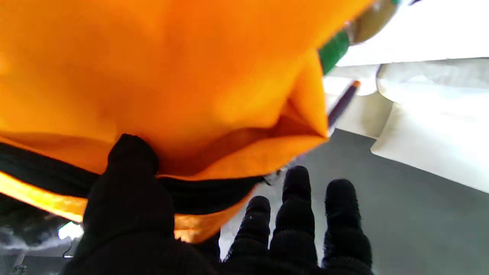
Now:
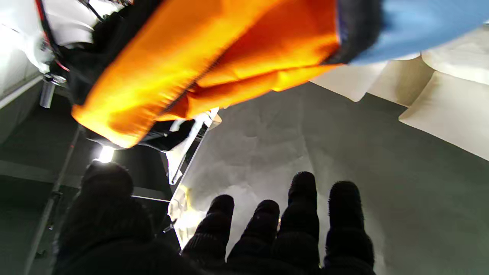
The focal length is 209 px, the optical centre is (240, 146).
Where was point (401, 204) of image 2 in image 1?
[394, 243]
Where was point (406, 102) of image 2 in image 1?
[374, 134]
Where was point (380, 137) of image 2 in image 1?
[357, 171]
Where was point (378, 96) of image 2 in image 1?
[347, 131]
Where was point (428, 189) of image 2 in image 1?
[416, 222]
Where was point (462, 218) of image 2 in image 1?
[458, 251]
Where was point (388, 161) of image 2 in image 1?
[370, 196]
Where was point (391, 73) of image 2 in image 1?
[354, 108]
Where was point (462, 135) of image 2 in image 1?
[434, 162]
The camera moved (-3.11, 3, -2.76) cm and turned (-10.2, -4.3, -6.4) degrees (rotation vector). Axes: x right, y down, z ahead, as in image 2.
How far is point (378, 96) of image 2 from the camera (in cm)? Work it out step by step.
In image 1: (347, 131)
Lens distortion: small
With the camera's turn undone = (347, 131) rotated by (10.2, 4.3, 6.4) degrees = (374, 105)
Parallax in y = 105 - 96 = 9 px, too small to triangulate
Estimated depth ≈ 60.3 cm
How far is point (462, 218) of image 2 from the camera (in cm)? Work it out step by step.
In image 1: (458, 251)
Lens distortion: too large to triangulate
Estimated depth ≈ 41.2 cm
